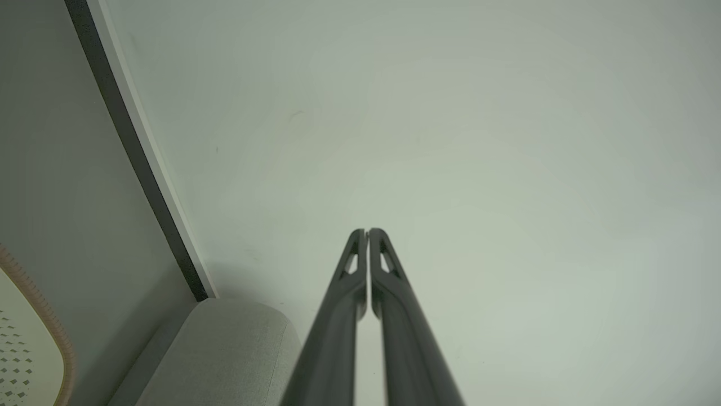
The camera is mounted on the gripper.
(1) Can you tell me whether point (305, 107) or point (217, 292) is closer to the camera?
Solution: Point (305, 107).
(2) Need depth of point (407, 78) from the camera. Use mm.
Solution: 503 mm.
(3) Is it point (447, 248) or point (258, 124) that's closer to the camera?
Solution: Point (258, 124).
